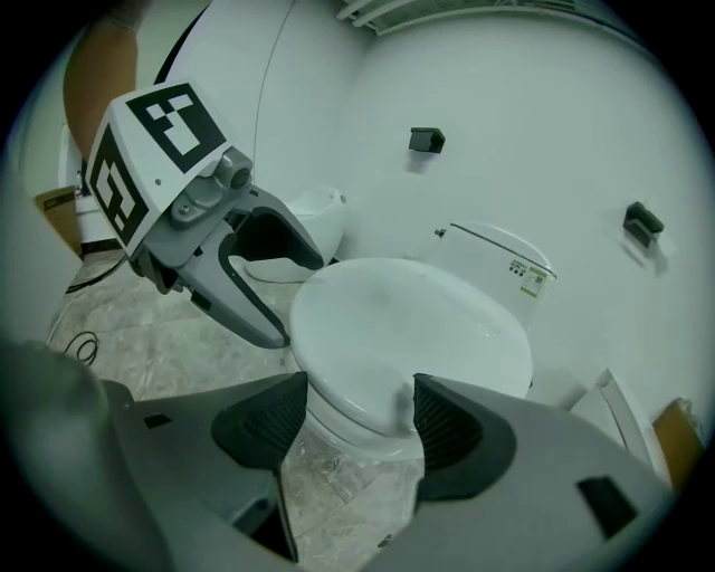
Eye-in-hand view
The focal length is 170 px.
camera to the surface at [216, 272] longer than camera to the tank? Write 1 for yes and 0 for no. 0
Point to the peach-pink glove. No peach-pink glove in this image
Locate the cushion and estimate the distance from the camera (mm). Not visible
